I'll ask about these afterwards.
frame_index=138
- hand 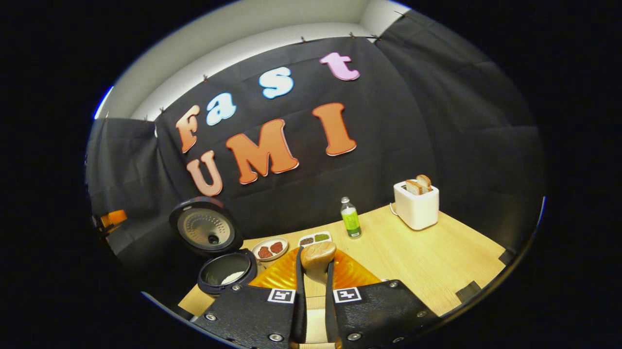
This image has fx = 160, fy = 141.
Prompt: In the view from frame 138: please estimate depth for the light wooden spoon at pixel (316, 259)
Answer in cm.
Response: about 10.3cm

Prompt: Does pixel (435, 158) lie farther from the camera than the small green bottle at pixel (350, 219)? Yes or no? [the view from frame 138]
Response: yes

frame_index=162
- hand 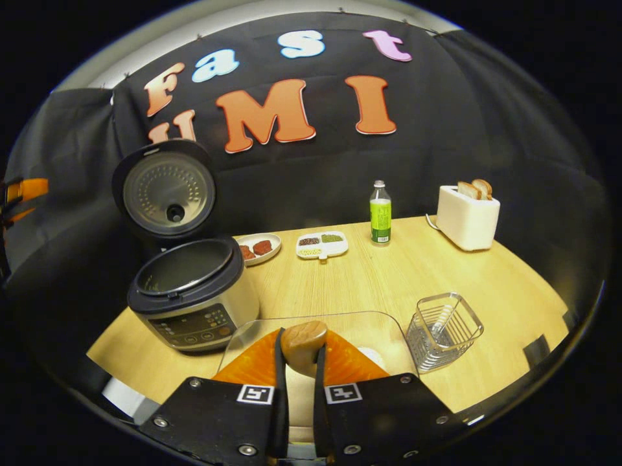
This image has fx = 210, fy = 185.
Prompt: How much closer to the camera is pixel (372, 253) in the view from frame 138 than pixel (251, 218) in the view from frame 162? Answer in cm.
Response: 40.4cm

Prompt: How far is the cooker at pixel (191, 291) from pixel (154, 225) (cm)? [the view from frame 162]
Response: about 23.4cm

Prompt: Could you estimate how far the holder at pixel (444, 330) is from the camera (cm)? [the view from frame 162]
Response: about 26.6cm

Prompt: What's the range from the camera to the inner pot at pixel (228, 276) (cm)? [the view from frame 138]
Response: about 40.0cm

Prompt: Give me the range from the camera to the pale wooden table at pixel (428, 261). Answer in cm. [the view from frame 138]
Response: about 29.1cm

